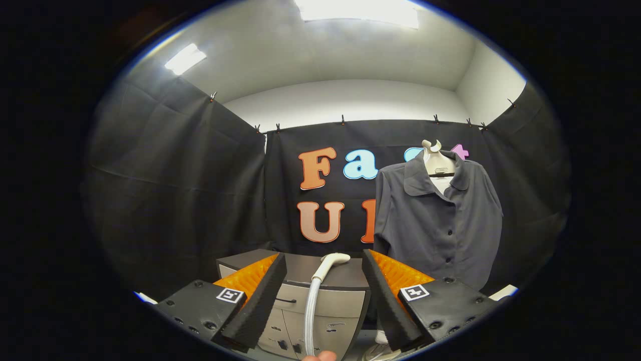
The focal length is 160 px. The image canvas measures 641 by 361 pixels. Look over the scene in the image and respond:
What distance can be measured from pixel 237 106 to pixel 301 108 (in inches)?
59.39

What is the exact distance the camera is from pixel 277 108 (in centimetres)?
227.6

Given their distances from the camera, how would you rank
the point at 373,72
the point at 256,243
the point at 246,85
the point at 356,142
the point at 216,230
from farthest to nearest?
the point at 246,85 > the point at 373,72 > the point at 356,142 > the point at 256,243 > the point at 216,230

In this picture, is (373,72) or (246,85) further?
(246,85)

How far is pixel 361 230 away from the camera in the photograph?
1074mm

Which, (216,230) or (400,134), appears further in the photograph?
(400,134)

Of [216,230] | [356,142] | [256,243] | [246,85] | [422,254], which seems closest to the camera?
[422,254]

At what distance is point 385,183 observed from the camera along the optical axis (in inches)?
19.34

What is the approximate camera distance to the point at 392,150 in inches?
44.96

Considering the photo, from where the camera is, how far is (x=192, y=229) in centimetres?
59.5

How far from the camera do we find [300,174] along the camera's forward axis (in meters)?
1.31

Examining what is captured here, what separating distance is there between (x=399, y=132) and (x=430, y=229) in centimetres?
105.1

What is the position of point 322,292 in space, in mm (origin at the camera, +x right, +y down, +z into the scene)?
(-6, 346, 381)

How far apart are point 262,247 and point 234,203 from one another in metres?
0.47

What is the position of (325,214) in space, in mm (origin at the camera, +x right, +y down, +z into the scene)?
(7, 232, 1179)

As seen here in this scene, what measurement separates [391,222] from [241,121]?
4.217 feet

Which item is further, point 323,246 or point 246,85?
point 246,85

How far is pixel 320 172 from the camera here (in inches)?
49.76

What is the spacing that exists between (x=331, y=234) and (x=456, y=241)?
89.2 cm

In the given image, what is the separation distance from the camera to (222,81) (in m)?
1.91

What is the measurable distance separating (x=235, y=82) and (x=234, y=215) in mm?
2822

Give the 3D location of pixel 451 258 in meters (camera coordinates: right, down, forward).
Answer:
(0.377, 0.243, 0.330)

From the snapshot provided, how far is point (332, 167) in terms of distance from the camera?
4.082 feet
